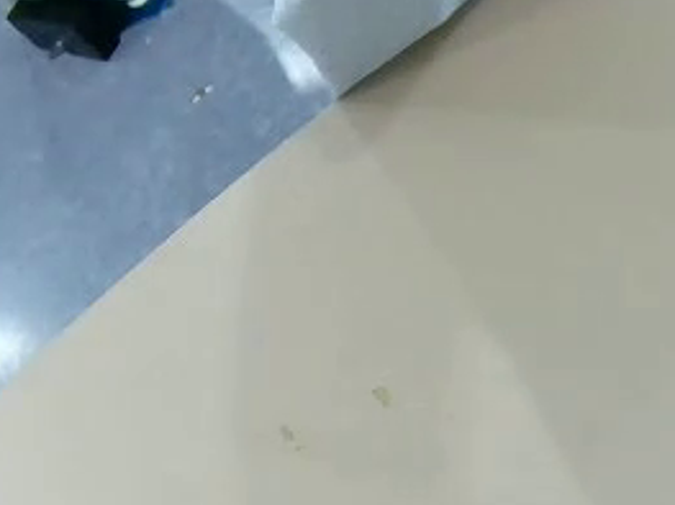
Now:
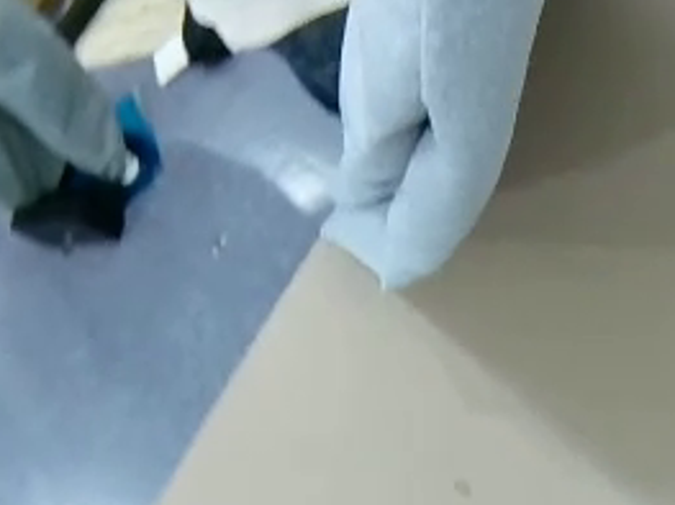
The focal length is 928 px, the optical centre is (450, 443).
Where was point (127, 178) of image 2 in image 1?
[135, 2]
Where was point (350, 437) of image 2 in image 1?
[282, 313]
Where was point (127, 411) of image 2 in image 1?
[61, 225]
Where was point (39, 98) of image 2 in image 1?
out of view
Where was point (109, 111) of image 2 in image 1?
out of view
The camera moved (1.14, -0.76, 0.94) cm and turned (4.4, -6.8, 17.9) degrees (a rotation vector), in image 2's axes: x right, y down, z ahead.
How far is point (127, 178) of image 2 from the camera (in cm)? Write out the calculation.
In image 1: (135, 2)
Lens distortion: too large to triangulate
Estimated depth ≈ 199.3 cm
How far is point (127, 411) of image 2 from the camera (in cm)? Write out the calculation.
In image 1: (61, 225)
Lens distortion: too large to triangulate
Estimated depth ≈ 183.7 cm
